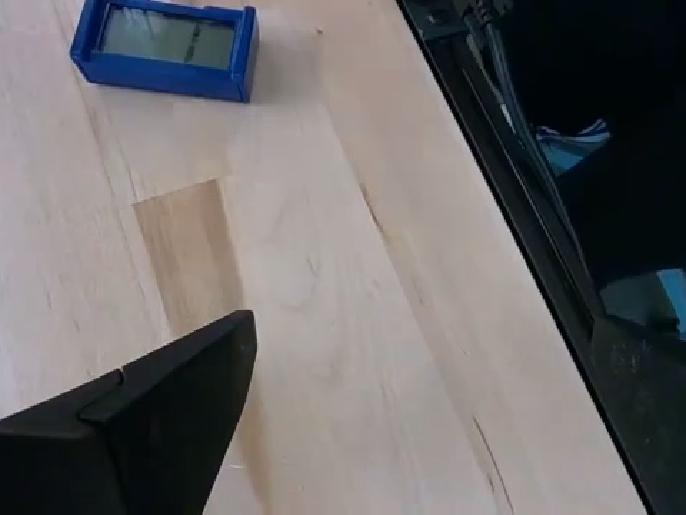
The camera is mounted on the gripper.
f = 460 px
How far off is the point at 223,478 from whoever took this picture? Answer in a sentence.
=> The estimated depth of the point at 223,478 from the camera is 15.4 cm.
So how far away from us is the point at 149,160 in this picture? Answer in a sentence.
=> Measured from the camera, the point at 149,160 is 18.3 cm away.
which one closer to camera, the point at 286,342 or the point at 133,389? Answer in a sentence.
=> In this photo, of the point at 286,342 and the point at 133,389, the one closer to the camera is the point at 133,389.
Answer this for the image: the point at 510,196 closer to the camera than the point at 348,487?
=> No
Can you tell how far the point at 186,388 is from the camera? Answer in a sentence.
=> The camera sees the point at 186,388 at a depth of 7.9 cm.
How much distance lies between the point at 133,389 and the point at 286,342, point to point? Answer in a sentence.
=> The point at 133,389 and the point at 286,342 sit about 9.7 cm from each other.
